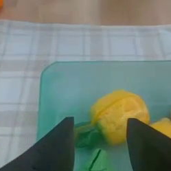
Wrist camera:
sensor-to-yellow pepper seen at (x=119, y=114) distance (inches): 8.0
depth of the spot at pixel (x=156, y=101) (inches): 10.1
depth to the spot at pixel (x=13, y=101) (inches): 10.2
the spot at pixel (x=25, y=106) depth (from camera) (inches): 10.1
Distance (the spot at pixel (x=57, y=112), the yellow pepper seen at (x=119, y=114)) (inches): 3.0
